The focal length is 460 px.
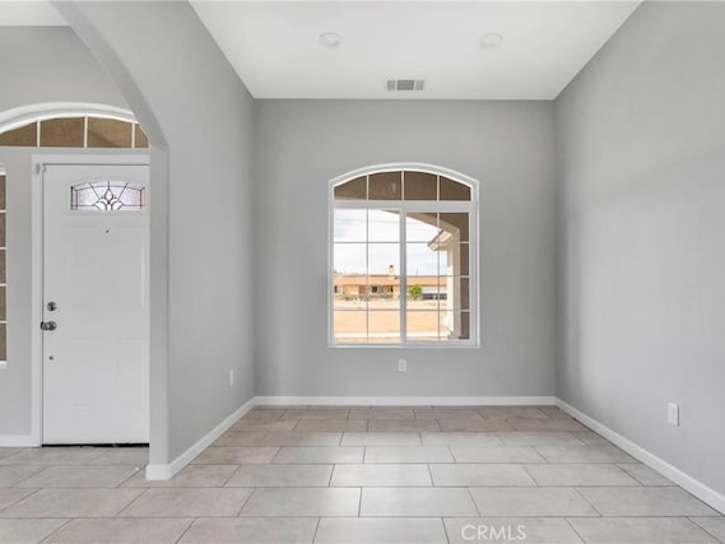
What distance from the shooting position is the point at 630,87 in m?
3.26

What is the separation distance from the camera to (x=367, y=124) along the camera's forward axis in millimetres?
4735

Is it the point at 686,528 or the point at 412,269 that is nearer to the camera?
the point at 686,528

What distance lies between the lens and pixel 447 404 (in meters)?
4.64

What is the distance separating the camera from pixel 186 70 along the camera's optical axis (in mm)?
3166

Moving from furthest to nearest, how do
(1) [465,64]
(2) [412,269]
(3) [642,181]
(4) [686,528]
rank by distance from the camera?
1. (2) [412,269]
2. (1) [465,64]
3. (3) [642,181]
4. (4) [686,528]

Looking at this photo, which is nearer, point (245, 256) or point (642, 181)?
point (642, 181)

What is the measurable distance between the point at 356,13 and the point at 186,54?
121 centimetres

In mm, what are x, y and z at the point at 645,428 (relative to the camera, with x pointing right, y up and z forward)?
(1918, -1062, 3046)

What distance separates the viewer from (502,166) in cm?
470

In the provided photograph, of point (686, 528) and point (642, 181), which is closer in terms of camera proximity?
point (686, 528)

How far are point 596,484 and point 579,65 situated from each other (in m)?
3.38

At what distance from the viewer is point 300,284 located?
4728 millimetres

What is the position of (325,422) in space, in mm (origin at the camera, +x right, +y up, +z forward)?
(-326, -1340, 4090)

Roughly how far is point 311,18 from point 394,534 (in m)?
3.36

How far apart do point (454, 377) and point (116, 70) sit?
381 centimetres

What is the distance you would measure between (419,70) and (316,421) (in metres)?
3.28

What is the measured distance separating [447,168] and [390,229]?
87 centimetres

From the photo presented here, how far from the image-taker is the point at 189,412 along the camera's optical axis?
125 inches

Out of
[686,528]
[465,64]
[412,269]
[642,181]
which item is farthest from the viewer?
[412,269]

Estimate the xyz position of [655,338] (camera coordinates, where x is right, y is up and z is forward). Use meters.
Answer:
(1.93, -0.44, 2.96)

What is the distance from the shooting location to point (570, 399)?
4264 mm

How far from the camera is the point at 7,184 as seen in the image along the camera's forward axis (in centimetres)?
354
